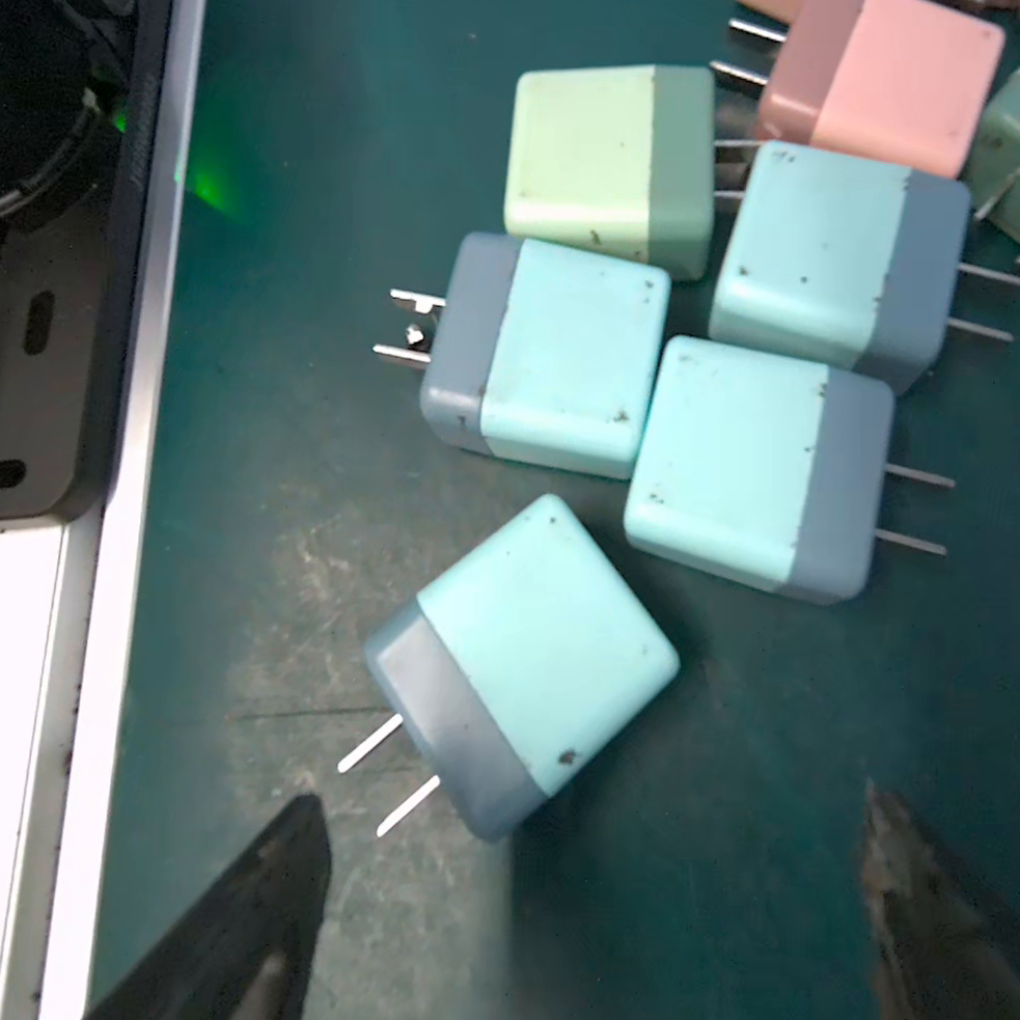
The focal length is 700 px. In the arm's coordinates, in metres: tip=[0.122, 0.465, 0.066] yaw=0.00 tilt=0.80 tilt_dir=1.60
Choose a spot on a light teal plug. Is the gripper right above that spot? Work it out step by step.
Light teal plug: pixel (522, 659)
Where the gripper would land: (610, 807)
Gap right in the image ~ -0.017 m
Gap up in the image ~ 0.026 m
Image right, in the arm's axes = (cos(yaw), sin(yaw)) = (cos(0.00), sin(0.00)) = (1.000, 0.000)
Image up, in the arm's axes = (-sin(yaw), cos(yaw)) = (0.000, 1.000)
Move = gap right * image right + gap up * image up = -0.017 * (1.000, 0.000) + 0.026 * (0.000, 1.000) = (-0.017, 0.026) m
Target = tip + move = (0.122, 0.465) + (-0.017, 0.026) = (0.105, 0.491) m
Distance to move = sqrt((-0.017)**2 + 0.026**2) = 0.031 m
Lined up (within 0.02 m)? 0.031 >= 0.02, so no
